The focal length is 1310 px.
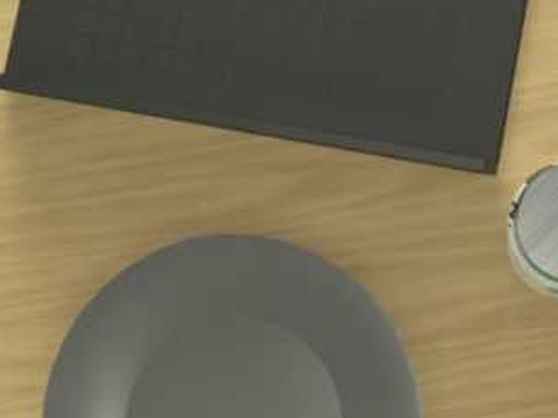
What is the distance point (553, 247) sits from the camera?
0.714 meters

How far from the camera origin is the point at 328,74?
88.6 centimetres

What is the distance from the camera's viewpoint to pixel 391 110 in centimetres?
87.6

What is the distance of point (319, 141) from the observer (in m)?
0.668

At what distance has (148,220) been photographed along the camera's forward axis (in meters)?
0.911

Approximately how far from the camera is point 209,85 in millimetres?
900

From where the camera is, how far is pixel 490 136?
0.864 m

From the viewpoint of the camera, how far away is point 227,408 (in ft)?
2.902

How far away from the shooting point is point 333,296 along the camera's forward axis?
0.871 m
